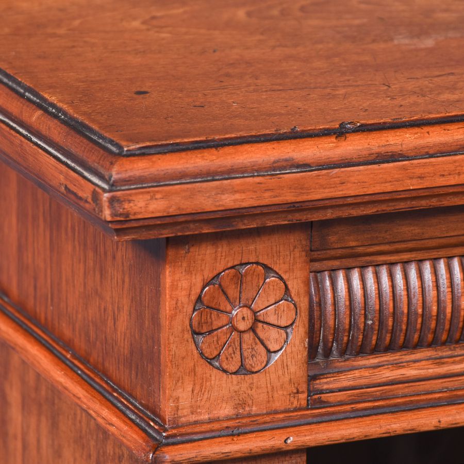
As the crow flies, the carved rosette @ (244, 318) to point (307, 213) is 58 mm.
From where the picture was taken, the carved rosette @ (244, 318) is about 703 mm away.
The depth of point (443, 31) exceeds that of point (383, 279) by 157 mm.
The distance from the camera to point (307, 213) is 681 mm.
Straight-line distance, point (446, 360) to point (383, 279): 56 mm.
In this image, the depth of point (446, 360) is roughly 756 mm.
